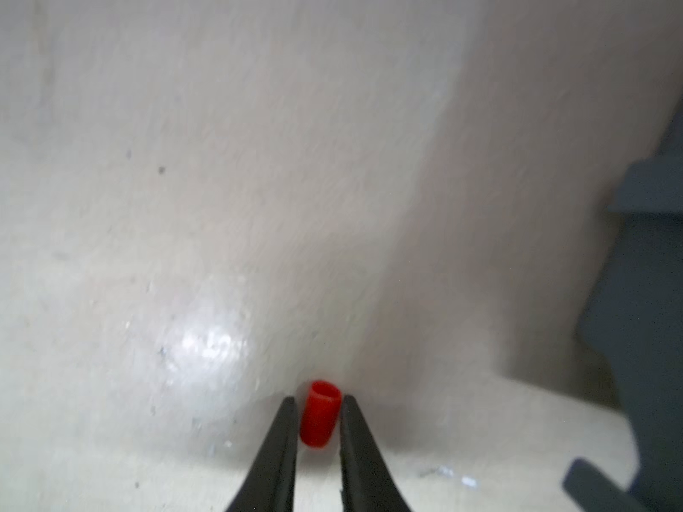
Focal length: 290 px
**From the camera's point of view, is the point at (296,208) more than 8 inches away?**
No

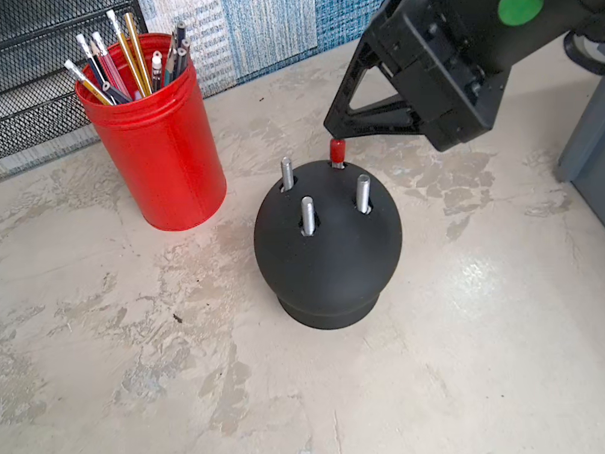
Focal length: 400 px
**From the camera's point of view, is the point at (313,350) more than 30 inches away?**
No

